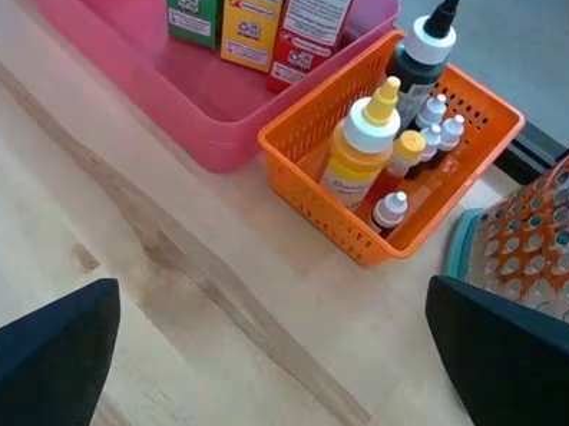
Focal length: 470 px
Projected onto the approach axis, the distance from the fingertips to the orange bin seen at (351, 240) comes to seventeen centimetres.
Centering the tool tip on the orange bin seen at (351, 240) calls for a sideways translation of six centimetres right.
